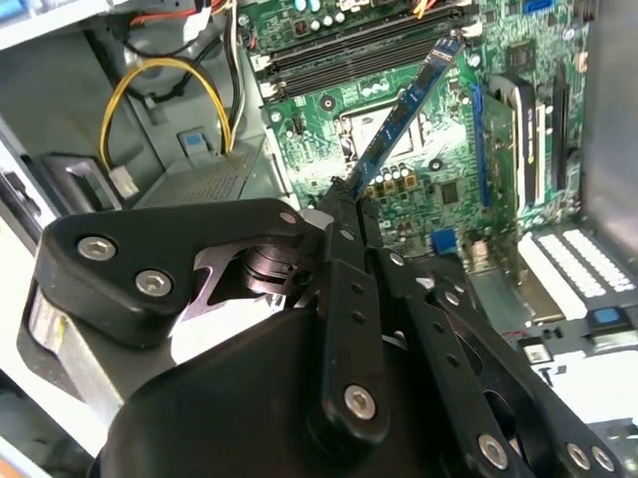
Query: Give me the depth of the motherboard near 308,128. I need it in centimetres. Just the number.
Result: 32.2
Query: From the camera, how far is the spot at pixel 415,306? I need it in centimetres. Just the number.
Result: 9.7
Query: Seen from the camera, which is farther off, the spot at pixel 104,282 or the spot at pixel 49,190?
Result: spot at pixel 49,190
Query: Tell me the distance between the motherboard near 308,128 and the spot at pixel 275,240. I need it in centimetres. Just the number.
Result: 23.3
